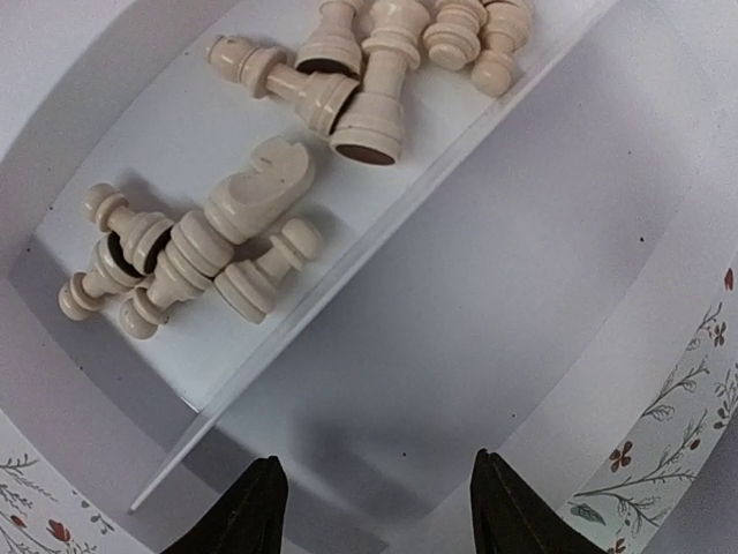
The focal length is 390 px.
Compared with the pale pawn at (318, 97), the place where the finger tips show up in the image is lower.
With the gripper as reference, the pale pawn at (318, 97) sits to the left.
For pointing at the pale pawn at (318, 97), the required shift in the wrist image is up.
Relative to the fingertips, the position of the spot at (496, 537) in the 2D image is lower.
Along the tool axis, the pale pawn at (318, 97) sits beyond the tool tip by 3.2 cm.
